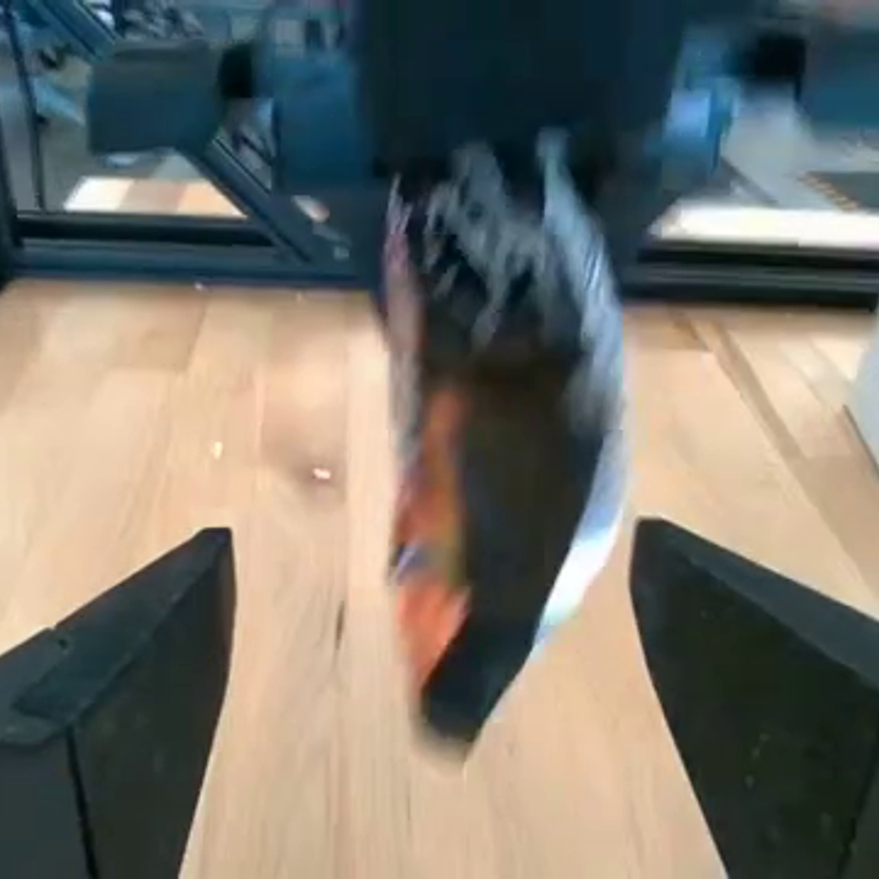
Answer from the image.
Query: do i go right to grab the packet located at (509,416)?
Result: Yep
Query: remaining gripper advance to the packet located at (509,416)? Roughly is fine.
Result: Estimated 4 centimetres.
